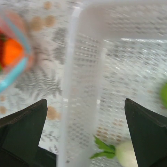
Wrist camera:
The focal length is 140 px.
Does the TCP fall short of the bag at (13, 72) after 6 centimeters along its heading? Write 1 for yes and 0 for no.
1

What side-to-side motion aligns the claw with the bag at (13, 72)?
12 centimeters to the left.

